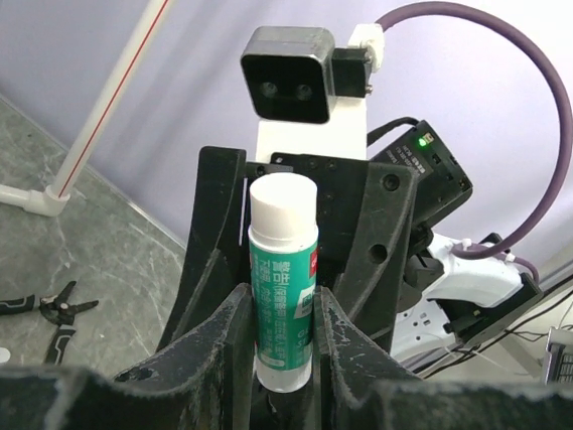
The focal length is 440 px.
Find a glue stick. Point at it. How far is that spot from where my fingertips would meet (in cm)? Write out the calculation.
Where the fingertips would meet: pixel (287, 293), depth: about 14.9 cm
Glue stick: pixel (283, 191), depth: about 11.3 cm
Forward = object depth - fingertip depth = 11.3 - 14.9 = -3.6 cm
Right of the fingertips: about 0.0 cm
Down from the fingertips: about -3.1 cm
Straight-line distance = sqrt(forward^2 + right^2 + down^2) = sqrt((-3.6)^2 + 0.0^2 + (-3.1)^2) = 4.8 cm
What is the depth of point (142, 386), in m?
0.067
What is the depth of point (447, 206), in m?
0.294
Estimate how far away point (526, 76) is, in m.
0.669
